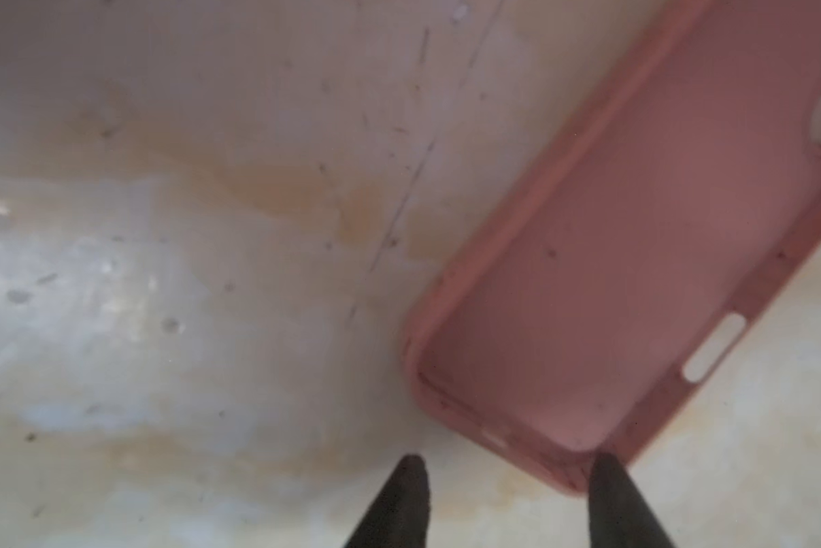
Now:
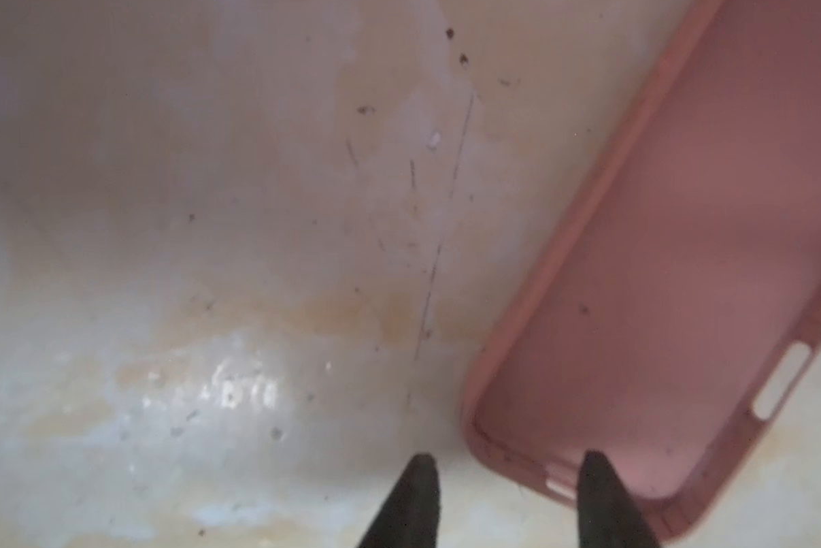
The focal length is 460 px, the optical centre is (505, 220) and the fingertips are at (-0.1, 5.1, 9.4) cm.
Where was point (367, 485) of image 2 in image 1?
[280, 406]
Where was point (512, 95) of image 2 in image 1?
out of view
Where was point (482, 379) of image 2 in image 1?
[437, 314]
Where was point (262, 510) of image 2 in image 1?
[129, 418]
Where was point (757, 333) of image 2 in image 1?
[704, 300]
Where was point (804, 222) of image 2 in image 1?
[765, 198]
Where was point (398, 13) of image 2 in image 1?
out of view
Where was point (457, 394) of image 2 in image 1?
[404, 320]
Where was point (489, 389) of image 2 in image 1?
[442, 328]
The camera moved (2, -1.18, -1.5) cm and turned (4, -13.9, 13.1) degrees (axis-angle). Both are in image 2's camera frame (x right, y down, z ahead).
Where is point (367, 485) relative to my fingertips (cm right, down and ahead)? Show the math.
In image 1: (280, 406)
Lens distortion: small
Without the rotation = (280, 406) rotated by (-4, 13.9, -13.1) degrees = (448, 462)
Shift in x = 448 - 367 = 81 px
Pixels from centre = 448 - 505 = -57 px
Depth = (focal length * move right - pixels from centre * move ahead) / shift = (460 * 2 - (-57) * (-1.5)) / 81 = (920 - 85.5) / 81 = 834.5 / 81 = 10.3 cm
Right of the camera ≈ -3.1 cm
Down from the camera ≈ 5.6 cm
From the fingertips = (right, down, depth) - fingertips = (-3.1, 5.6, 10.3) - (-0.1, 5.1, 9.4) = (-3.0, 0.5, 0.9) cm
Between the fingers? maybe
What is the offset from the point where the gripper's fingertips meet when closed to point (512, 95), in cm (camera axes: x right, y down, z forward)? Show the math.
In image 1: out of view, so can't triangulate
Estimated depth ≈ 10.0 cm
Right of the camera ≈ 0.1 cm
Down from the camera ≈ -2.5 cm
From the fingertips = (right, down, depth) - fingertips = (0.1, -2.5, 10.0) - (-0.1, 5.1, 9.4) = (0.2, -7.6, 0.6) cm
Between the fingers? no
